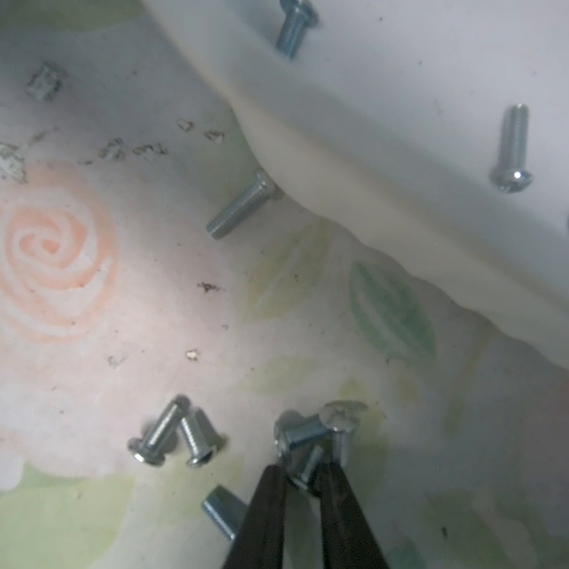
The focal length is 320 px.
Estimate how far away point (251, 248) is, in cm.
9.9
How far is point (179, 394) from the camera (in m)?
0.097
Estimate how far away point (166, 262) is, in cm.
9.8
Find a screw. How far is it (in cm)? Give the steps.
Location: (513, 178)
Endpoints: (509, 110), (514, 192)
Apparent span = sqrt((514 - 509)^2 + (192 - 110)^2) = 82 px
Actual span: about 2.4 cm
Depth = focal length * actual span / apparent span = 320 * 2.4 / 82 = 9.4 cm
